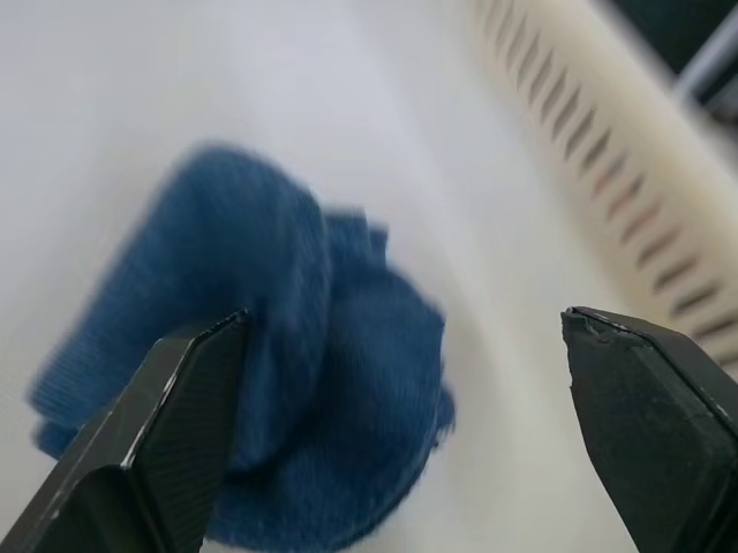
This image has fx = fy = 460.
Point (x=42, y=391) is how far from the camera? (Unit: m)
0.093 m, roughly.

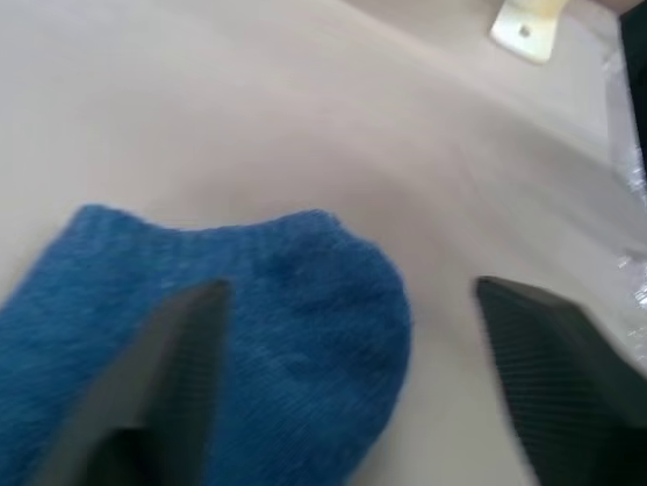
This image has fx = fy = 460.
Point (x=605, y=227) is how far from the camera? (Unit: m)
0.218 m, roughly.

